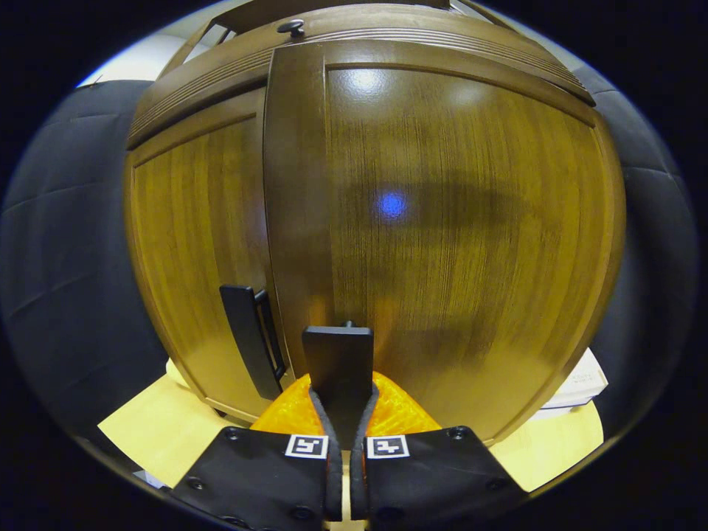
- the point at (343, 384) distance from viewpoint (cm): 10.4
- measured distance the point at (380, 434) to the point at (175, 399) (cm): 60.8
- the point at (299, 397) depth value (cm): 9.9
